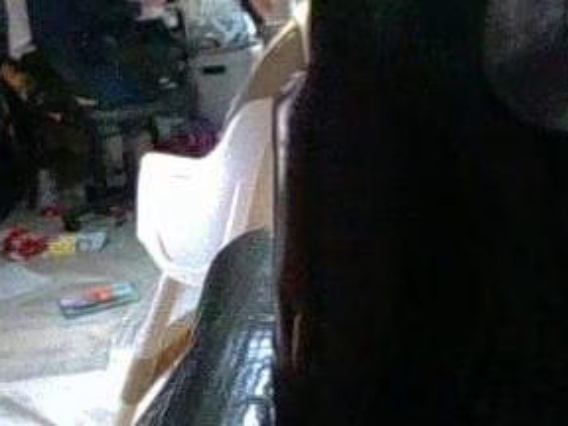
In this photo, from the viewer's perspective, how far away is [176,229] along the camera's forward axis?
3.442ft

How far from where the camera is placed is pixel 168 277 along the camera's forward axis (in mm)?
1101

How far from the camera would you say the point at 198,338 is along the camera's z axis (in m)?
0.07

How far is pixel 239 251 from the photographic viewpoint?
0.290 feet

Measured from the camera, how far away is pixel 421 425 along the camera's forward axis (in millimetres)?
55

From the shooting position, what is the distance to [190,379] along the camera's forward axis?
0.07 metres

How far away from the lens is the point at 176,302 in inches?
44.44
